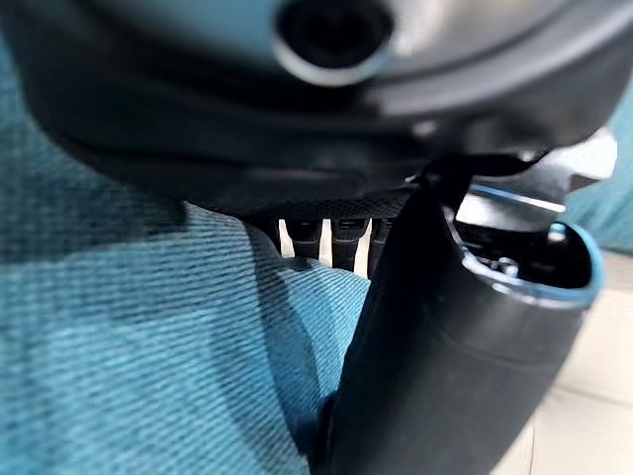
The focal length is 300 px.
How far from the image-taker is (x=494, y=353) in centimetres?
5.4

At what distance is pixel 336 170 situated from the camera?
0.192ft

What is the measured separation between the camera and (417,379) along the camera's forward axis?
0.061 meters

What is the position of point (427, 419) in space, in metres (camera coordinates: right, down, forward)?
(0.021, 0.036, 0.064)

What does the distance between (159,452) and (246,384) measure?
0.82 inches

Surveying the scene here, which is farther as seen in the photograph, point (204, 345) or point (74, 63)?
point (204, 345)

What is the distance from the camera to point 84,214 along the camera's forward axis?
56 mm

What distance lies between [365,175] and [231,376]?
0.174 feet

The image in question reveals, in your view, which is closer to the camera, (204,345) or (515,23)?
(515,23)

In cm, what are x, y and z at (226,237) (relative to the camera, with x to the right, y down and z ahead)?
(-2.7, -0.3, 7.7)

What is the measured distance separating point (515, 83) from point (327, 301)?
0.076m

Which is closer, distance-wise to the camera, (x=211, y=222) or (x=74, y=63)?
(x=74, y=63)

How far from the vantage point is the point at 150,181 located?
6.1cm

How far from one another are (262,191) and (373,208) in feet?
0.126

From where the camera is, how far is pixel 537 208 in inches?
2.20

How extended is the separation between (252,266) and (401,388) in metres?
0.046

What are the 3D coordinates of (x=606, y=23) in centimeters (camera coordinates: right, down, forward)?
(4.0, -3.2, 4.2)

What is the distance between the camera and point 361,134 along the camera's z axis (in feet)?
0.168

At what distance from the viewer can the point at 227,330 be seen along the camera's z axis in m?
0.070

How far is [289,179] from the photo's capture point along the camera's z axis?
61 millimetres

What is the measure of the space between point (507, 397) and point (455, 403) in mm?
10
